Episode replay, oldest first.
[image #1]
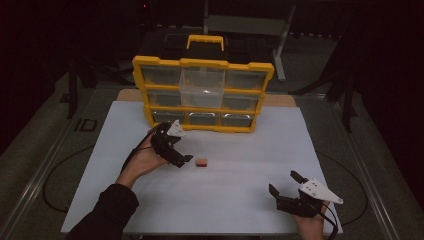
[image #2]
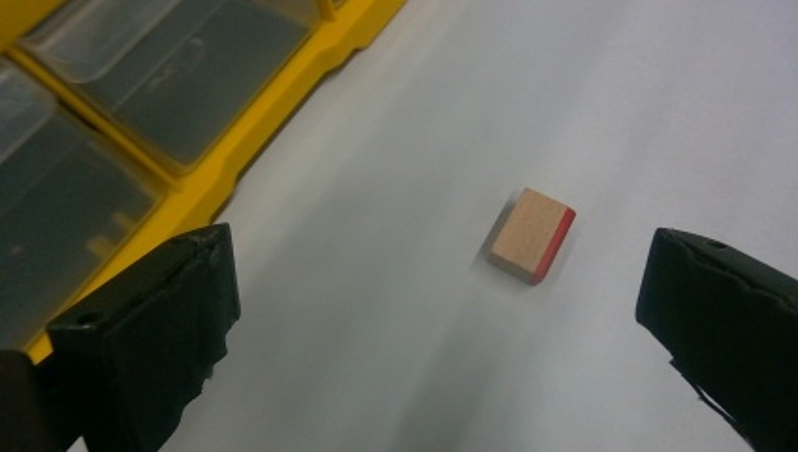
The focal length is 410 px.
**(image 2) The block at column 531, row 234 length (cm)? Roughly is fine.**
End to end, the block at column 531, row 234 spans about 4 centimeters.

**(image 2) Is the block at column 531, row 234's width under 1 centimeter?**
no

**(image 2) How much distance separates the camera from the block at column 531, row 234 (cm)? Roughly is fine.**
From where the picture was taken, the block at column 531, row 234 is about 17 centimeters away.

